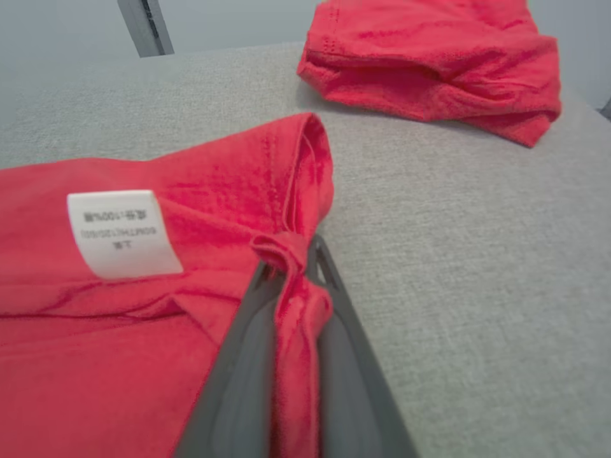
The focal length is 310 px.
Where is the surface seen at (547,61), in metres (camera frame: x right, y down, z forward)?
(0.144, -0.100, 0.182)

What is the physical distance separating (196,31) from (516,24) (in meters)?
0.514

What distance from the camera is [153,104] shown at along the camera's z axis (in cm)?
22.2

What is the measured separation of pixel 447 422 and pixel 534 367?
0.132 feet

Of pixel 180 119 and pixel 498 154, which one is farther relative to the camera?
pixel 180 119

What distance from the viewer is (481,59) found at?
17.5 cm

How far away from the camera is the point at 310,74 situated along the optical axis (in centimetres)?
19.2

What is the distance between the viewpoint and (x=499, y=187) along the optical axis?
168mm

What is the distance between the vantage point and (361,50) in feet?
0.596

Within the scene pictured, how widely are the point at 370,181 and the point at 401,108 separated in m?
0.065

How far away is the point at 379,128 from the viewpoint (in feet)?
0.647

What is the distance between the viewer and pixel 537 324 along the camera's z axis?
12.3 centimetres

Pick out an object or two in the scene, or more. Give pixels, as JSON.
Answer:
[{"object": "white care label", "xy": [121, 235]}]

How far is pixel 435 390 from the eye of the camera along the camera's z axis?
110 millimetres

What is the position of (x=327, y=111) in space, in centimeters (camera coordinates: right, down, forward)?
(1.5, -8.0, 20.9)

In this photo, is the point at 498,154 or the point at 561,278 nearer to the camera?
the point at 561,278

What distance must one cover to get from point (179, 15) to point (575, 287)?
643 mm

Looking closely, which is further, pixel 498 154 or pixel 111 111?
pixel 111 111
